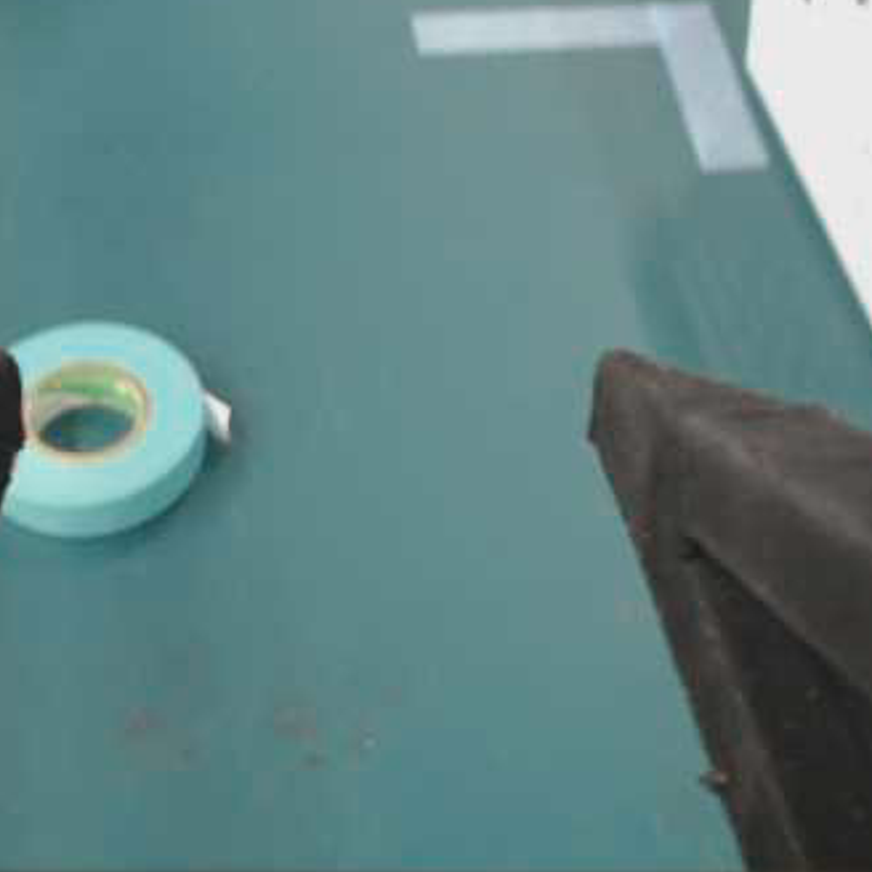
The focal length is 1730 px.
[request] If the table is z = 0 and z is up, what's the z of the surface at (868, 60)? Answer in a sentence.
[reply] The surface at (868, 60) is 0.061 m above the table.
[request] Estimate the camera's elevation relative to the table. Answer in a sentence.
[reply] The lens's height over the table is 0.297 m.
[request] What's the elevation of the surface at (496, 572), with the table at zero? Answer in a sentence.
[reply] The surface at (496, 572) is 0.000 m above the table.
